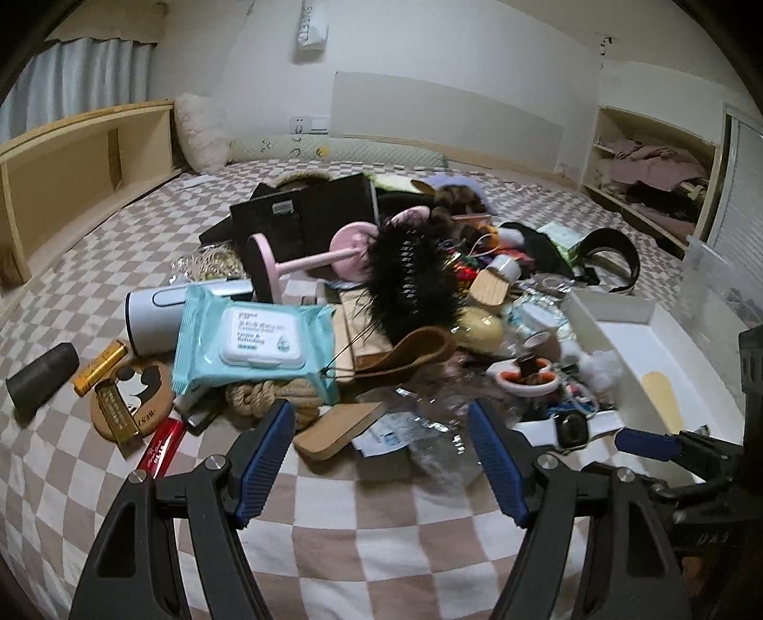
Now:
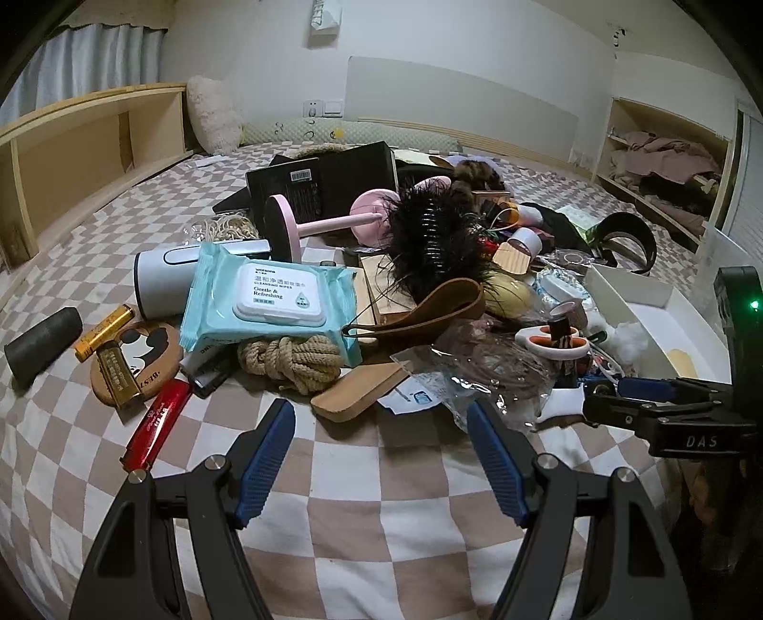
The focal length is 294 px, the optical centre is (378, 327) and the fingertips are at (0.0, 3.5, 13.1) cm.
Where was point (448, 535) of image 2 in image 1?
[415, 559]
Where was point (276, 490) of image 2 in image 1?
[264, 519]
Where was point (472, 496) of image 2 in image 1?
[438, 524]
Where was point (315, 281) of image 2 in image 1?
[295, 323]
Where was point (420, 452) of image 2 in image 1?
[393, 485]
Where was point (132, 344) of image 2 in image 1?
[127, 381]
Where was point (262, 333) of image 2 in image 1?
[247, 378]
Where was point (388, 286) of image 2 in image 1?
[365, 325]
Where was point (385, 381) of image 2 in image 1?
[362, 420]
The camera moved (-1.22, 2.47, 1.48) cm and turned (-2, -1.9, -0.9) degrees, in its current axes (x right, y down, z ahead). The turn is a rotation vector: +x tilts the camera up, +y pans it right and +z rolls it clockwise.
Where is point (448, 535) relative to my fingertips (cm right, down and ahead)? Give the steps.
Same point in image 1: (415, 559)
Lens distortion: too large to triangulate
Depth: about 12.4 cm
Right of the camera: about 3.7 cm
Down from the camera: about 11.1 cm
From the fingertips = (right, down, depth) - fingertips = (3.7, 11.1, 12.4) - (0.0, 3.5, 13.1) = (3.7, 7.6, -0.7) cm
Between the fingers? no
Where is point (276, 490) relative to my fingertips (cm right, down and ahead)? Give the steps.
Same point in image 1: (264, 519)
Lens distortion: too large to triangulate
Depth: about 13.6 cm
Right of the camera: about -5.6 cm
Down from the camera: about 9.0 cm
From the fingertips = (right, down, depth) - fingertips = (-5.6, 9.0, 13.6) - (0.0, 3.5, 13.1) = (-5.6, 5.5, 0.5) cm
Between the fingers? no
